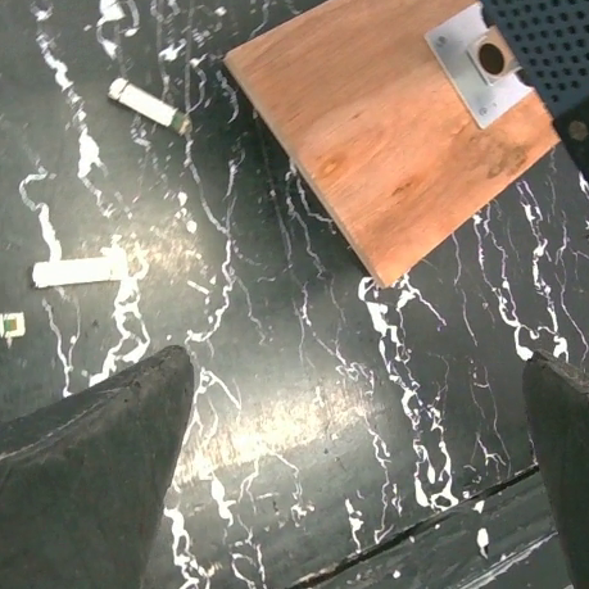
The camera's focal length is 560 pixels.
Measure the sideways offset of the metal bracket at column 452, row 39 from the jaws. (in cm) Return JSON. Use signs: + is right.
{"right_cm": 8.2}
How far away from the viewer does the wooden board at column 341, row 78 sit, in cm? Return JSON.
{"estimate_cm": 45.8}
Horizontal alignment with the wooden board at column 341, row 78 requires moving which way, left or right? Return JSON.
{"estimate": "left"}
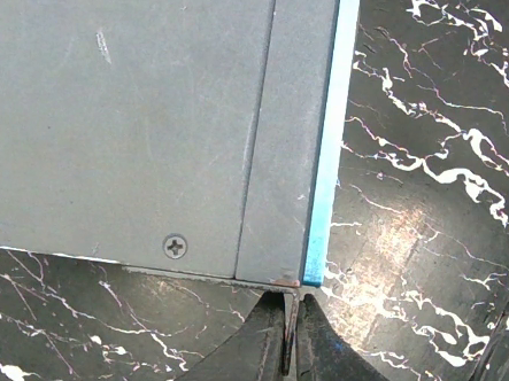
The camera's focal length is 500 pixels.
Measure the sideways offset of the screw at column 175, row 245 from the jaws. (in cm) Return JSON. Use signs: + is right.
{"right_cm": -2.5}
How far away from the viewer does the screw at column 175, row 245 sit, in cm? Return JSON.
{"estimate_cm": 11.3}
